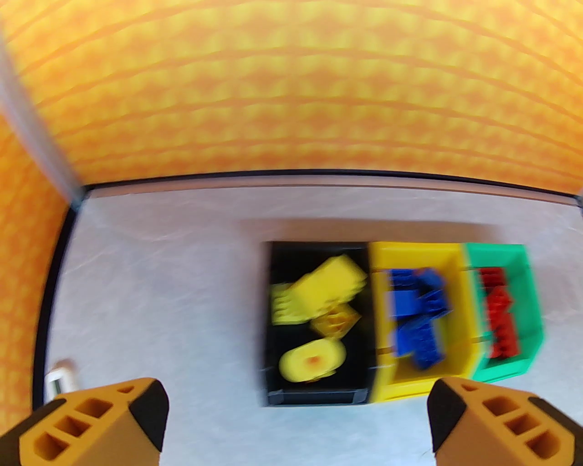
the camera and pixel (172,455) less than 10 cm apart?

no

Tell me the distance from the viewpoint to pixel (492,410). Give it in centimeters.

The depth is 7 cm.

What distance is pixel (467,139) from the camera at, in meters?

I'd say 0.42 m.

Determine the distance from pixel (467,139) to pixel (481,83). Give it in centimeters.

It comes to 11 cm.

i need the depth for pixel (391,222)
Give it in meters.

About 0.44 m.

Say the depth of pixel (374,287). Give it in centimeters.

31 cm, roughly.

